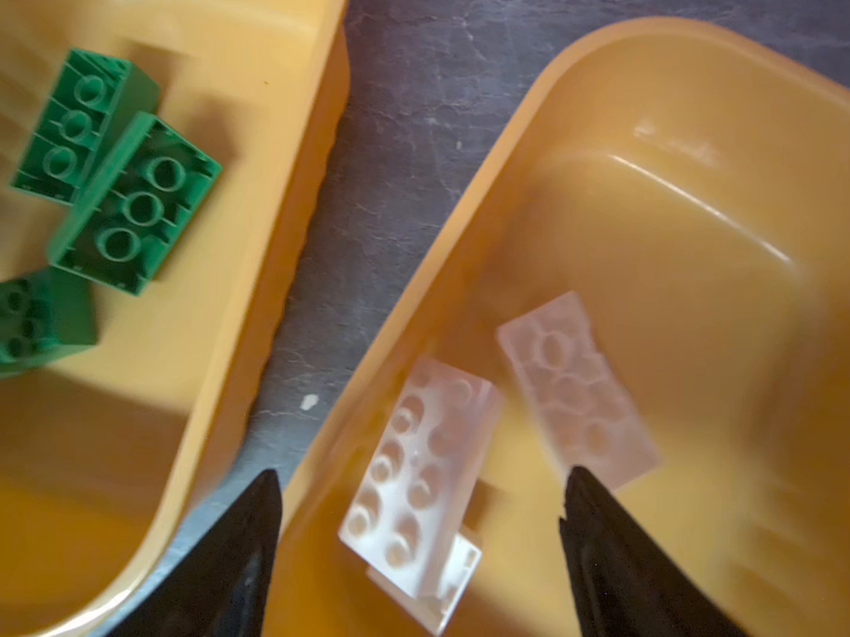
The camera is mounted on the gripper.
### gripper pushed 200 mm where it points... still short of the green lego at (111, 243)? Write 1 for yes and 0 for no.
0

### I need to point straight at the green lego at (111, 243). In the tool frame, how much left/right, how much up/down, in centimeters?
12 left; 2 up

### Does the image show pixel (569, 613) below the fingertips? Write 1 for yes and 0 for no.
1

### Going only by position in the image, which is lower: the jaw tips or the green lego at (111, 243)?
the jaw tips

